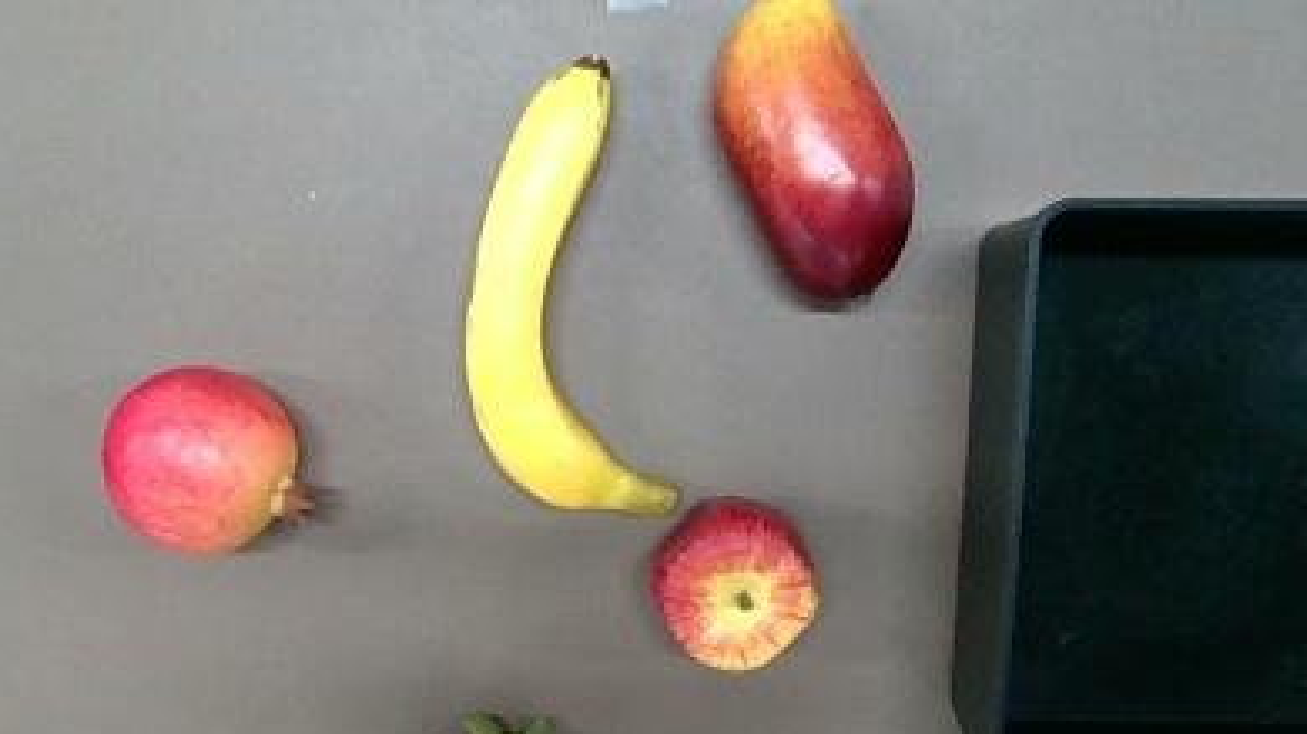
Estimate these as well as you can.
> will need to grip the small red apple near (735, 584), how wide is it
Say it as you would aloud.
seven centimetres
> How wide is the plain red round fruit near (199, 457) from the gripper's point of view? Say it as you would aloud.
eight centimetres
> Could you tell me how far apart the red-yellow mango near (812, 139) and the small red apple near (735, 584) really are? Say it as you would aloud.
seventeen centimetres
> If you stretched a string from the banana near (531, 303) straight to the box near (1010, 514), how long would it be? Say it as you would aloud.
twenty centimetres
